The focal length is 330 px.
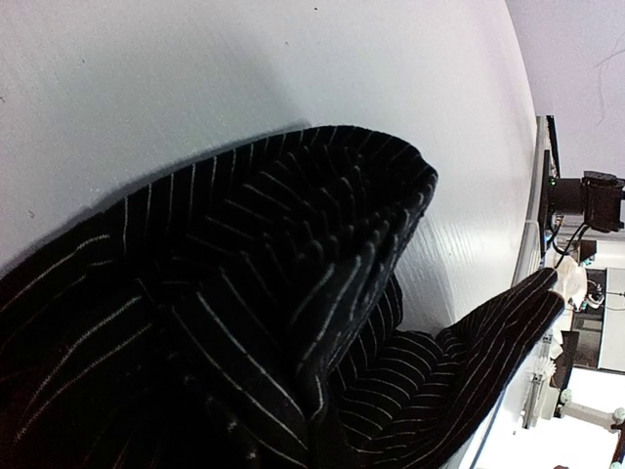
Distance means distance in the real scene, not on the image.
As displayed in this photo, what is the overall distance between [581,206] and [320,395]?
22.08 inches

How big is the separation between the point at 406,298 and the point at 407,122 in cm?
8.2

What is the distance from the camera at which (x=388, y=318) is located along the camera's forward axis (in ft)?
0.372

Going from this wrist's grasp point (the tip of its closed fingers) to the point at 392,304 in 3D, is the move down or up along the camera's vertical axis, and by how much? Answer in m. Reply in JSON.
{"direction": "up", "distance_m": 0.026}

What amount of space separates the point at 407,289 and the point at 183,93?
12.5 cm

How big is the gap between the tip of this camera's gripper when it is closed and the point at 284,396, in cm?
4.2

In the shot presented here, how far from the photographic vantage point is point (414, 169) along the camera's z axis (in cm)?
8.6

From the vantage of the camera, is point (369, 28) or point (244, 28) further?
point (369, 28)

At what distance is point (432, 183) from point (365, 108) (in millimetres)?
51

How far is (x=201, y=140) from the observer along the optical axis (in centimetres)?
7.7

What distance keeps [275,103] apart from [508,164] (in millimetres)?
298

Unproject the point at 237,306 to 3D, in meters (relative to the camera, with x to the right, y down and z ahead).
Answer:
(-0.013, 0.015, 0.062)

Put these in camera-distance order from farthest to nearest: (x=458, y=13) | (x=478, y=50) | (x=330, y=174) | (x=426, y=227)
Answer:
(x=478, y=50), (x=458, y=13), (x=426, y=227), (x=330, y=174)

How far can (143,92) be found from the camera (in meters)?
0.066

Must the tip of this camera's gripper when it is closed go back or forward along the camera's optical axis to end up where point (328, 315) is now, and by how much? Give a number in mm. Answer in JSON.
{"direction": "back", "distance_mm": 28}

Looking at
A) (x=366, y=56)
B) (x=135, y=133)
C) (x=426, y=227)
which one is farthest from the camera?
(x=426, y=227)

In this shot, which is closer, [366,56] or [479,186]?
[366,56]

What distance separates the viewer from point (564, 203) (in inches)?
16.47

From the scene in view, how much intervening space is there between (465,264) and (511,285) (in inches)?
8.18

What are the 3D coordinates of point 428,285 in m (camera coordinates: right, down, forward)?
(0.065, 0.030, 0.163)

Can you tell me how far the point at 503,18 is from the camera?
0.350m

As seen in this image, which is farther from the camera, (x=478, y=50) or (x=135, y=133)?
(x=478, y=50)

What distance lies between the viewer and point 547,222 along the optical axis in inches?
16.92

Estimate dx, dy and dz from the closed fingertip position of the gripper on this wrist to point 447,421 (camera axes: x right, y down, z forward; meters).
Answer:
(0.053, 0.017, 0.006)

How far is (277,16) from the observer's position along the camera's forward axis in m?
0.090

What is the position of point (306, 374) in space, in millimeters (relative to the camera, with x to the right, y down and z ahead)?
(1, 28, 61)

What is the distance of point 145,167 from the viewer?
0.222 ft
